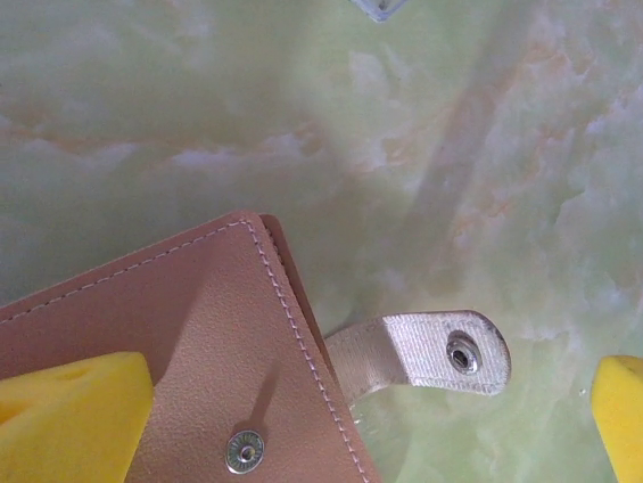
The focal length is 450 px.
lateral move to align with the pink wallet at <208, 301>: 3.7 centimeters to the left
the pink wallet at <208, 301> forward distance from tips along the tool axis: 1.1 centimeters
